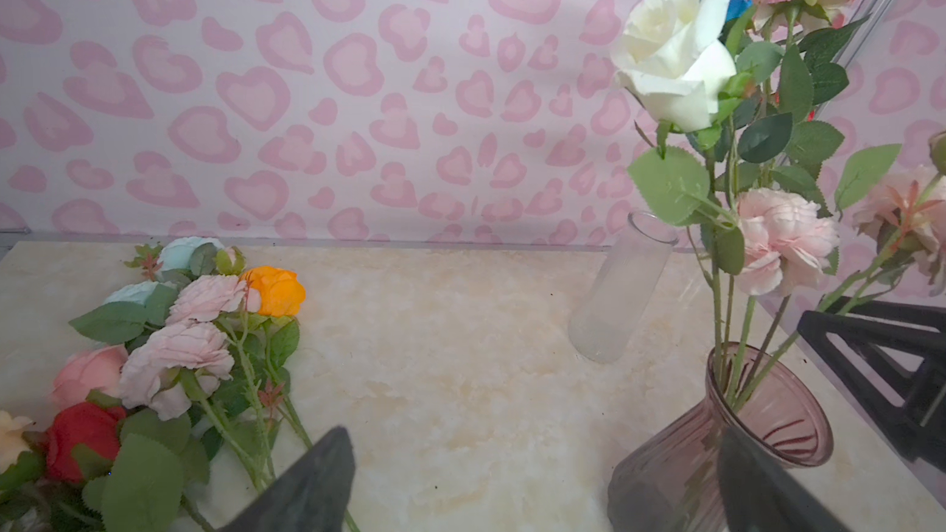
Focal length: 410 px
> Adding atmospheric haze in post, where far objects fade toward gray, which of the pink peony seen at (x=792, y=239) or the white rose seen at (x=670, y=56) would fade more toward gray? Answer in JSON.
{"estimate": "the pink peony"}
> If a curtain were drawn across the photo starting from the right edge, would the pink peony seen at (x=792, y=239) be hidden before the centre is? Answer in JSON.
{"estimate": "yes"}
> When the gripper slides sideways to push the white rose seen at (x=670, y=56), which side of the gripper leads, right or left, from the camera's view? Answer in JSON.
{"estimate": "right"}
